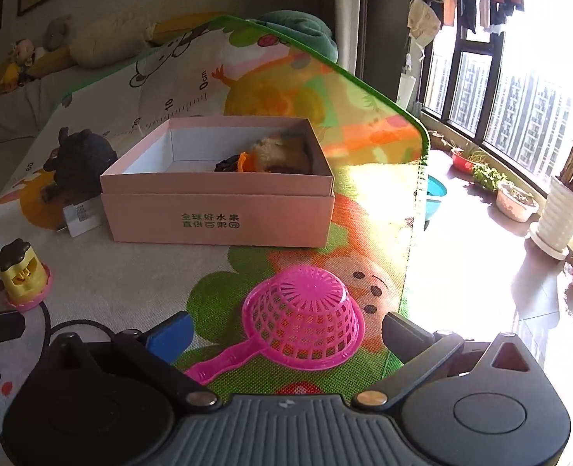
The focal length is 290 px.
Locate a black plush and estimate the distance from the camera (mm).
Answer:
(81, 162), 247 mm

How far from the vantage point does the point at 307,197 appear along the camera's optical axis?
22.5 cm

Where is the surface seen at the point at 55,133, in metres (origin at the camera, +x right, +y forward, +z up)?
(-0.692, 0.626, 0.311)

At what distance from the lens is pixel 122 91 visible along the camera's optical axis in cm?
63.7

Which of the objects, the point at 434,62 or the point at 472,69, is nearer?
the point at 472,69

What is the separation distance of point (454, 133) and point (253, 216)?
9.620ft

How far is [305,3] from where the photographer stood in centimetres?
101.7

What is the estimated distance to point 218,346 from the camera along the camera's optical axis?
0.559 ft

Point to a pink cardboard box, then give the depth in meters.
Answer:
(217, 212), 0.228 meters

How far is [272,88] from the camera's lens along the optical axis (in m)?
0.472

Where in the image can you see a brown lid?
(14, 253)

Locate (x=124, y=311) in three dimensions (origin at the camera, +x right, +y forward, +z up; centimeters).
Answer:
(-12.0, 18.4, -5.6)

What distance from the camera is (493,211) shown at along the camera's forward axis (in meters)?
1.545

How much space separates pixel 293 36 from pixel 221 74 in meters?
0.213

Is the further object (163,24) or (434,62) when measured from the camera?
(434,62)

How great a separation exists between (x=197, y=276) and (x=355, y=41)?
32.33 inches

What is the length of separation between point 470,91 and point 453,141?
604mm

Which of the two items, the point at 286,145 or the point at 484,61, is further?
the point at 484,61

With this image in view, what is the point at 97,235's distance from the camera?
0.250 meters

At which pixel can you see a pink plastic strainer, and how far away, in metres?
(302, 325), 0.133 metres

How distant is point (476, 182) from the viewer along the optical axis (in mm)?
1833
